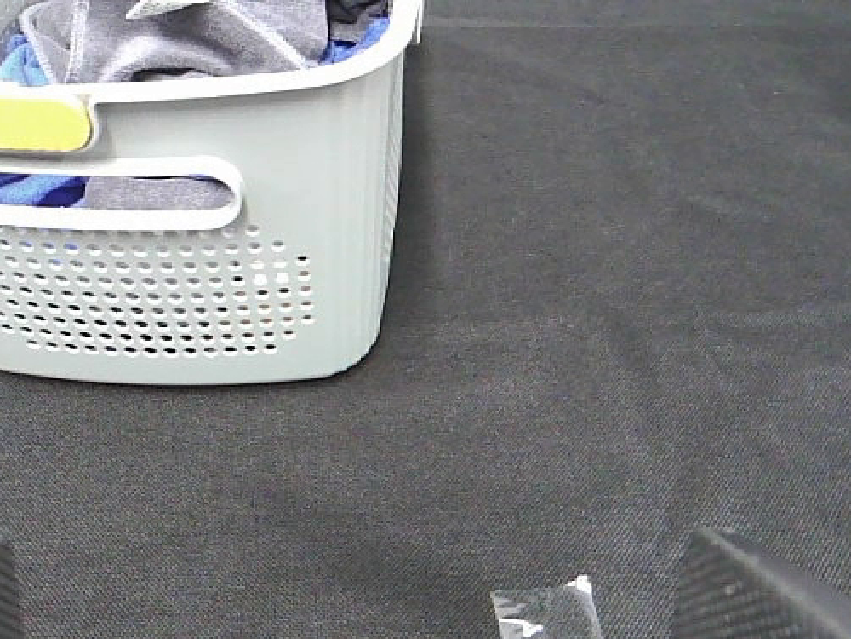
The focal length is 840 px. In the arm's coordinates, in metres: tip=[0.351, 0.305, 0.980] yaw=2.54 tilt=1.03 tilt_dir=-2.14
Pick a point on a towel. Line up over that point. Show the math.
Towel: pixel (174, 34)
Going straight down, the gripper lands: below the image
Offset right in the image ≈ -0.097 m
Offset up in the image ≈ 0.373 m
Image right, in the arm's axes = (cos(yaw), sin(yaw)) = (cos(2.54), sin(2.54)) = (-0.824, 0.566)
Image up, in the arm's axes = (-sin(yaw), cos(yaw)) = (-0.566, -0.824)
Move = offset right · image right + offset up · image up = -0.097 · (-0.824, 0.566) + 0.373 · (-0.566, -0.824) = (-0.131, -0.362) m
New position = tip + move = (0.351, 0.305) + (-0.131, -0.362) = (0.220, -0.057) m
Distance to move = √((-0.131)² + (-0.362)²) = 0.385 m
Lined up before the move (within 0.02 m)? 0.385 ≥ 0.02, so no
